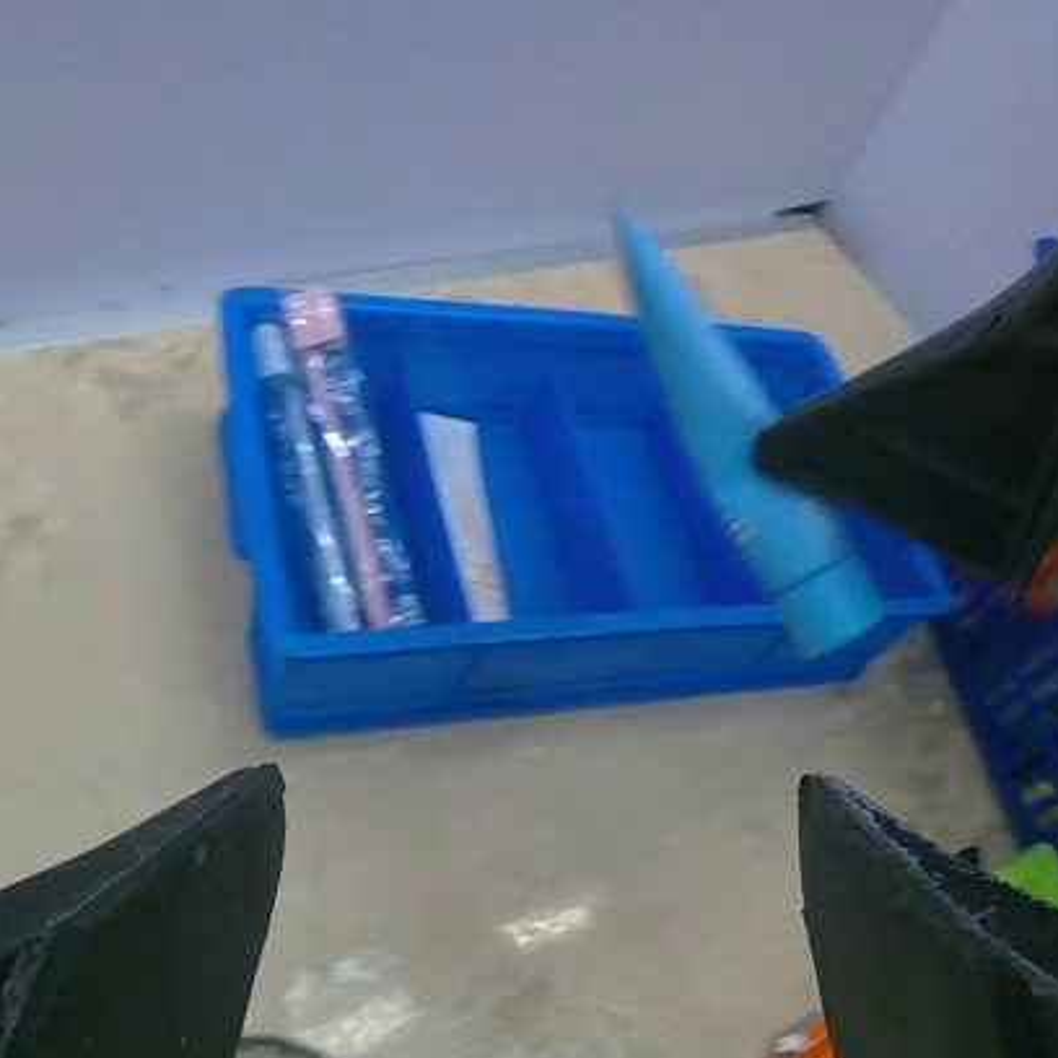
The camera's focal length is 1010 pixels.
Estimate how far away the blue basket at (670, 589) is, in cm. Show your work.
Real span ≈ 20.5 cm
Opposite edges: (565, 313), (604, 700)
Apparent span = √((604 − 565)² + (700 − 313)²) = 389 px
Depth = focal length × real span ÷ apparent span = 1010 × 20.5 ÷ 389 = 53.2 cm
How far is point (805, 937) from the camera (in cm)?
48.8
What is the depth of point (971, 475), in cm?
26.2
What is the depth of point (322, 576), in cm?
46.3
